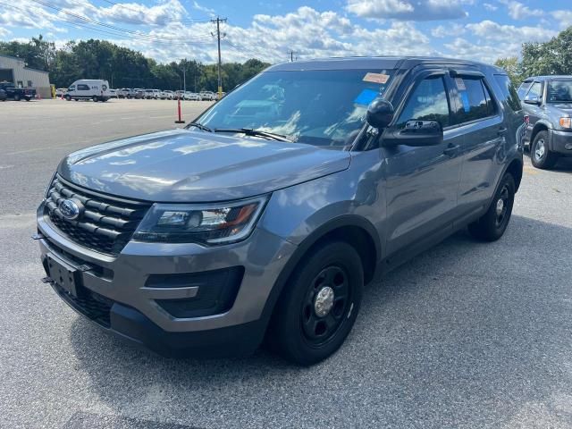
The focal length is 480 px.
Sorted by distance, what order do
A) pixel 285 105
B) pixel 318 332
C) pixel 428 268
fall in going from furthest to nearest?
pixel 428 268 > pixel 285 105 > pixel 318 332

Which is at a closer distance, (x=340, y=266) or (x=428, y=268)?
(x=340, y=266)

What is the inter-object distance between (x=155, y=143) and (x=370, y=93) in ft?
4.99

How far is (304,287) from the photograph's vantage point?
2.66 meters

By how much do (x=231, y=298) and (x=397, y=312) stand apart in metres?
1.73

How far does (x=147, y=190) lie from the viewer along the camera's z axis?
7.86ft

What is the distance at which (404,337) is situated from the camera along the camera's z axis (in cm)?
330

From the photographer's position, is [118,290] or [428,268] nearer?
[118,290]

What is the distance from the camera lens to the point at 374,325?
11.3ft

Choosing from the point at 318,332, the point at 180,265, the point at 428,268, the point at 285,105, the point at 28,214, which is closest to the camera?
the point at 180,265

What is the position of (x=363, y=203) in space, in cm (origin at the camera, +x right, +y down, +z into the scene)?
(48, -7, 296)

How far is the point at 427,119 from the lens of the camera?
12.1 ft

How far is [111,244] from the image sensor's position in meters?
2.43

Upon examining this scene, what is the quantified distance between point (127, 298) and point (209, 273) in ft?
1.47

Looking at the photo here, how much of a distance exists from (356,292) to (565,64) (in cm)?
7510

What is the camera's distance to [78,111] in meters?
30.2

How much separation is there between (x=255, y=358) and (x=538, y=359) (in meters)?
1.81

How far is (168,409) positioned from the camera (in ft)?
8.34

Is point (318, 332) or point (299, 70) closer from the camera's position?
point (318, 332)

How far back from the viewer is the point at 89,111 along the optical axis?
99.8 ft

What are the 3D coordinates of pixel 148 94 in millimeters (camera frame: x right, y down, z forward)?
(-22792, -19971, 79625)

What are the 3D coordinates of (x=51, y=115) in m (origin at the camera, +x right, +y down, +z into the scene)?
(-12.42, -5.23, 25.38)

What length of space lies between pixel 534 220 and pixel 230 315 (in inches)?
208
